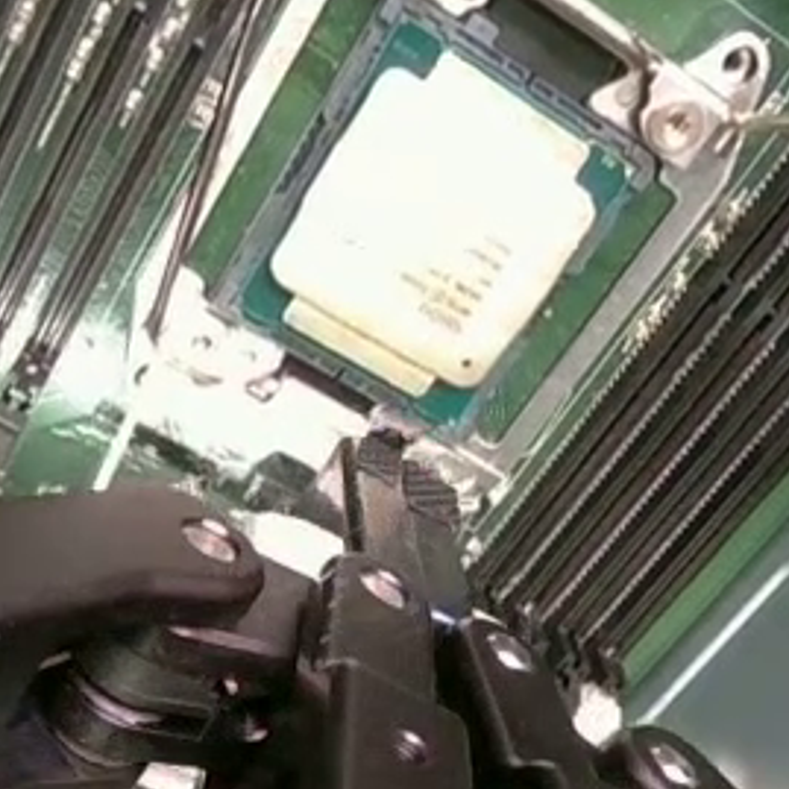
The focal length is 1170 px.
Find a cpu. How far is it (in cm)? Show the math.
Location: (438, 221)
Edges: (365, 336), (521, 99)
Size in the image = sqrt((521 - 365)^2 + (336 - 99)^2) = 284 px
Actual size ≈ 4.4 cm
Depth = focal length * actual size / size in the image = 1170 * 4.4 / 284 = 18.1 cm
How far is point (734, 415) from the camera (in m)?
0.209
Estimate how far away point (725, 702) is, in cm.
21.9
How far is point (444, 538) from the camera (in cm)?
15.3
